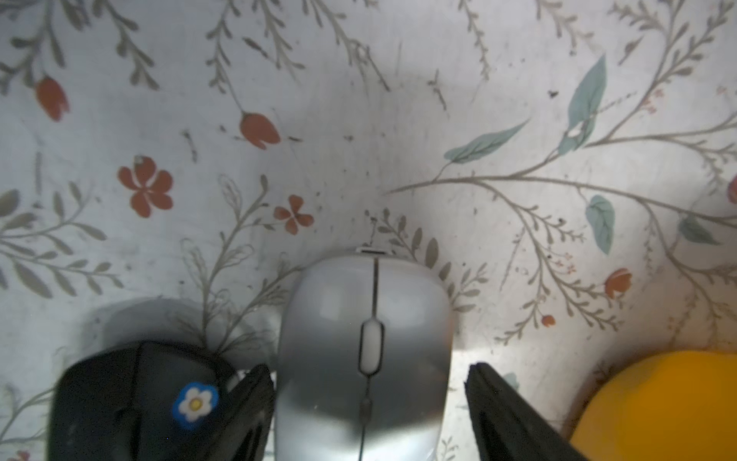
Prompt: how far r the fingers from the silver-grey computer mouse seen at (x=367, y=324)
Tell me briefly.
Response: Measured from the fingertips, the silver-grey computer mouse seen at (x=367, y=324) is 1.3 in away.

